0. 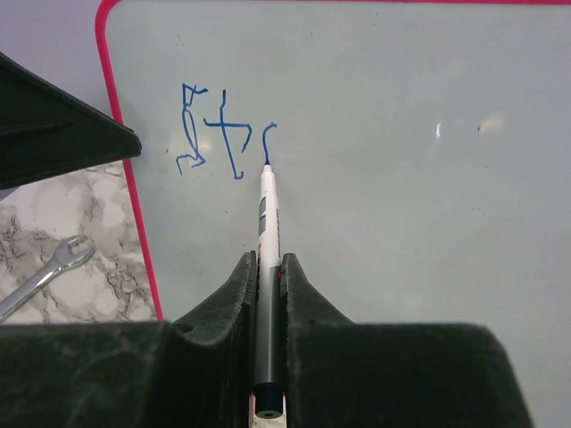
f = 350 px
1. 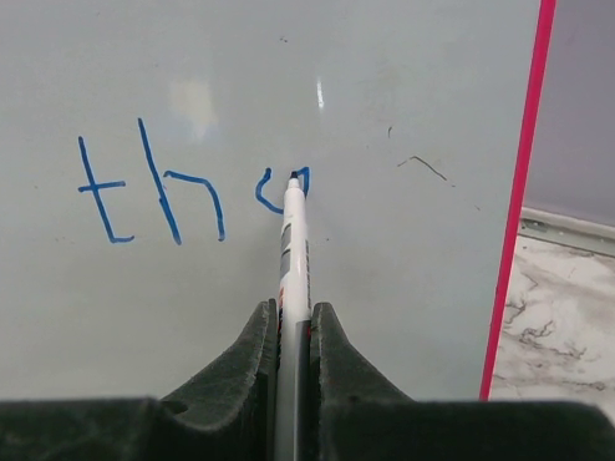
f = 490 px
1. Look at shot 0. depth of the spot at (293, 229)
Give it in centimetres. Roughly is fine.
22
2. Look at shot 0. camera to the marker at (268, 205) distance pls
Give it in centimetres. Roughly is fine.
17
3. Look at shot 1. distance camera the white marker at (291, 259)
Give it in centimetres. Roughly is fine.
16
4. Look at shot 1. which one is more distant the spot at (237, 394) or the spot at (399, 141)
spot at (399, 141)
